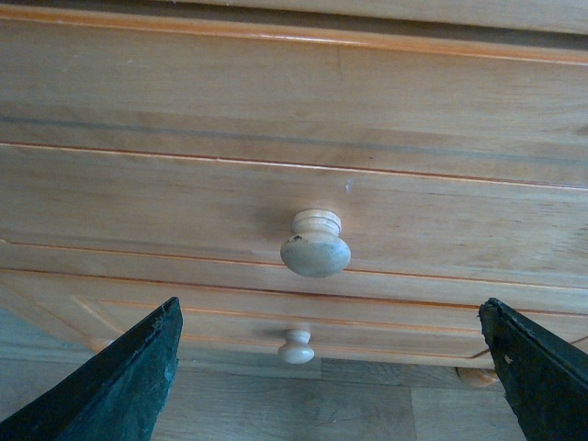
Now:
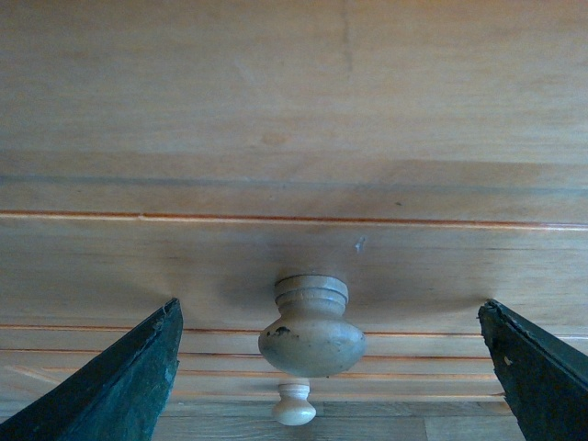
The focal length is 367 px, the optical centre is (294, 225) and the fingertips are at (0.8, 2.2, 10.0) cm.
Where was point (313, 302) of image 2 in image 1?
[317, 225]
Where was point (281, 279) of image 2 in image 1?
[297, 212]
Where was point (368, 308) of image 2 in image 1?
[355, 242]
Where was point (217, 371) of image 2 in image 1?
[238, 311]
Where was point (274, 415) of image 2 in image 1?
[280, 354]
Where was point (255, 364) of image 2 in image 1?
[269, 302]
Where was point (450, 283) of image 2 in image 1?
[409, 221]
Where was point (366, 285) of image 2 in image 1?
[352, 220]
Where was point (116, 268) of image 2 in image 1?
[192, 198]
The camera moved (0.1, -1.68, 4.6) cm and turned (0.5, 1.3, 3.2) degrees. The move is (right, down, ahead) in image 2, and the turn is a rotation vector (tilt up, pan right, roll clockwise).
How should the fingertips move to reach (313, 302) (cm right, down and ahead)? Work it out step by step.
In image 1: (317, 225)
Lens distortion: small
Corrected for the turn = (317, 225) rotated by (-0.5, -1.3, -3.2) degrees = (309, 227)
Parallax in y = 227 - 302 = -75 px
Pixels from centre = 227 - 225 = 2 px
Depth = (focal length · move down - pixels from centre · move ahead) / parallax = (367 · (-1.68) - 2 · 4.6) / (-75) = (-616.56 - 9.2) / (-75) = -625.76 / (-75) = 8.3 cm
Right of the camera = (x - centre x) · depth / focal length = (313 - 294) · 8.3 / 367 = 0.4 cm
Down from the camera = (y - centre y) · depth / focal length = (302 - 225) · 8.3 / 367 = 1.7 cm
Offset = (right, down, depth) - fingertips = (0.4, 1.7, 8.3) - (0.8, 2.2, 10.0) = (-0.4, -0.5, -1.7) cm
Between the fingers? maybe
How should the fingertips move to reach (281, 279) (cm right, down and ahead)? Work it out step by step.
In image 1: (297, 212)
Lens distortion: small
Corrected for the turn = (297, 212) rotated by (-0.5, -1.3, -3.2) degrees = (288, 215)
Parallax in y = 215 - 279 = -64 px
Pixels from centre = 215 - 225 = -10 px
Depth = (focal length · move down - pixels from centre · move ahead) / parallax = (367 · (-1.68) - (-10) · 4.6) / (-64) = (-616.56 - (-46)) / (-64) = -570.56 / (-64) = 8.9 cm
Right of the camera = (x - centre x) · depth / focal length = (281 - 294) · 8.9 / 367 = -0.3 cm
Down from the camera = (y - centre y) · depth / focal length = (279 - 225) · 8.9 / 367 = 1.3 cm
Offset = (right, down, depth) - fingertips = (-0.3, 1.3, 8.9) - (0.8, 2.2, 10.0) = (-1.1, -0.9, -1.1) cm
Between the fingers? maybe
